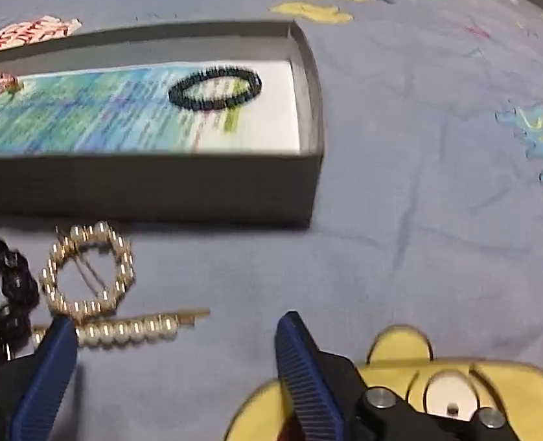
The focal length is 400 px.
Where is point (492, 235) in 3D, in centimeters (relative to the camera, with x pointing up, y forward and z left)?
(-0.7, 17.2, -10.8)

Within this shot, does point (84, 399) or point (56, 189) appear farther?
point (56, 189)

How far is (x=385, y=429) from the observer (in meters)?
0.07

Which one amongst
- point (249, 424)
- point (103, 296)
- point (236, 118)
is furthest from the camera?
point (236, 118)

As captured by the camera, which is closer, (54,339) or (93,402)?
(54,339)

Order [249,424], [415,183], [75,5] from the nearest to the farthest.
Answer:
[249,424] < [415,183] < [75,5]

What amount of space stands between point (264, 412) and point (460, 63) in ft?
1.18

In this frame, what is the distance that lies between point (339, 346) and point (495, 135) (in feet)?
0.66

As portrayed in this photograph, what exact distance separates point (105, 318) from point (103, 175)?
2.20 inches

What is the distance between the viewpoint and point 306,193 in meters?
0.15

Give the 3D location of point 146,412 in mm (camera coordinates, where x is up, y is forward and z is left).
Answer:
(-62, 113, 37)

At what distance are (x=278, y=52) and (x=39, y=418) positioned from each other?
288 millimetres

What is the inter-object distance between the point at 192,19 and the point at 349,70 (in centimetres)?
21.2

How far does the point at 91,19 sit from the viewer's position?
16.95 inches

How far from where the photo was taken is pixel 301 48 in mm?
255

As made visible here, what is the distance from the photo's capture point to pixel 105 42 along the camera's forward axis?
0.938 feet

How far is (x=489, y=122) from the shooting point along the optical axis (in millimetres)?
252

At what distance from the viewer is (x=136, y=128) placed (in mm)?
223

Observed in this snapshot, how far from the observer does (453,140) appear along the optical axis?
0.753ft

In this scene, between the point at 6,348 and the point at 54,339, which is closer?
the point at 54,339

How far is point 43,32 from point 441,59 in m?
0.46

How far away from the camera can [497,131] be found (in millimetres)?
244

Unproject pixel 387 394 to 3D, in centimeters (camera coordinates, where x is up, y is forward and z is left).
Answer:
(-3.8, 8.2, -2.8)
